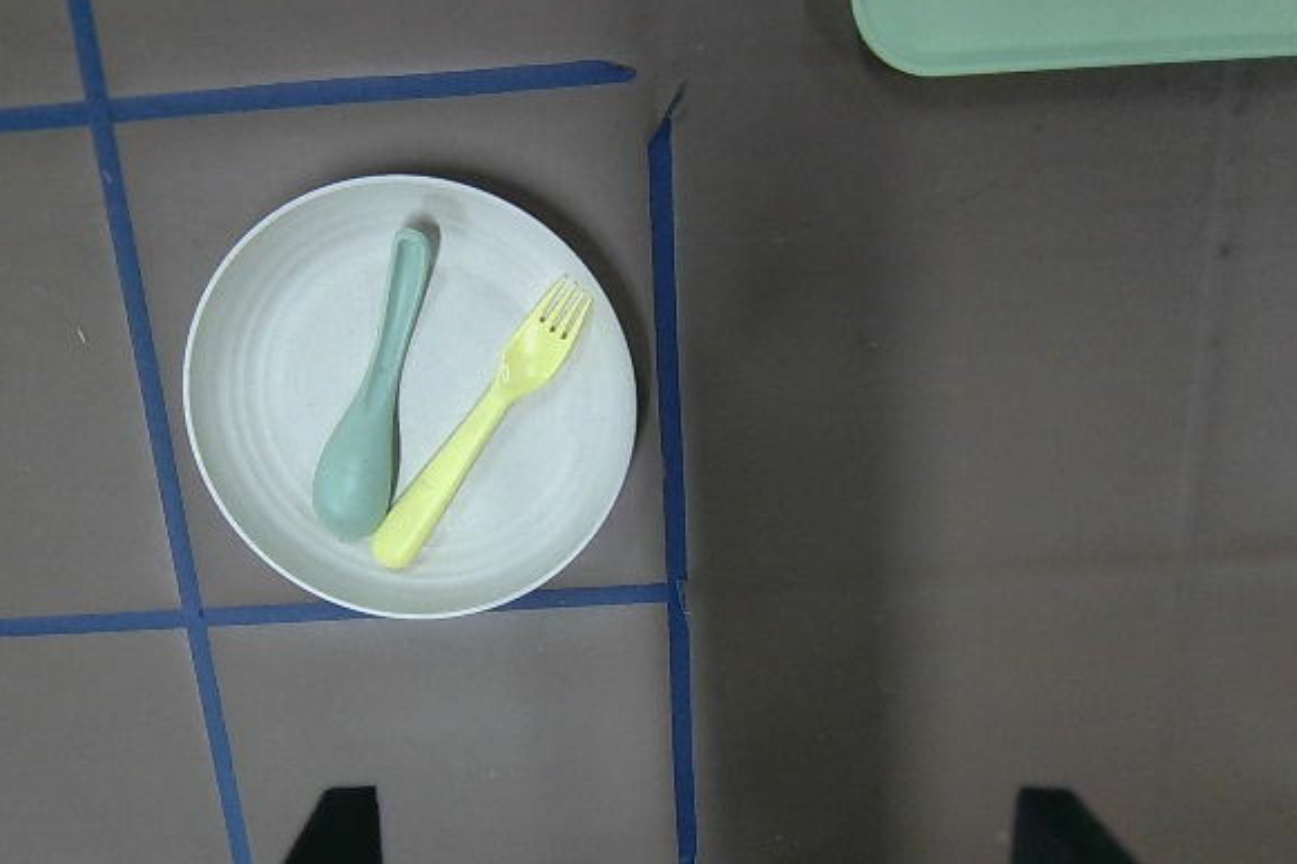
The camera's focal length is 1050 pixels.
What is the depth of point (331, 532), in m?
0.490
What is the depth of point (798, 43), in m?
0.429
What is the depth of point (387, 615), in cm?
48.6
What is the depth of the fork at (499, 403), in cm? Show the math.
Actual size ≈ 15.8 cm
Opposite edges: (385, 566), (582, 286)
Size in pixels = sqrt((582 - 385)^2 + (566 - 286)^2) = 342 px
Depth = focal length * actual size / size in pixels = 1050 * 15.8 / 342 = 48.5 cm
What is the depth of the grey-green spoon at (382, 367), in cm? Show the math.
Actual size ≈ 14.4 cm
Opposite edges: (340, 536), (417, 231)
Size in pixels = sqrt((417 - 340)^2 + (536 - 231)^2) = 315 px
Depth = focal length * actual size / size in pixels = 1050 * 14.4 / 315 = 48.0 cm
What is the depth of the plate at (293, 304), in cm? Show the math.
Actual size ≈ 20.0 cm
Opposite edges: (186, 396), (635, 396)
Size in pixels = 635 - 186 = 449 px
Depth = focal length * actual size / size in pixels = 1050 * 20.0 / 449 = 46.8 cm
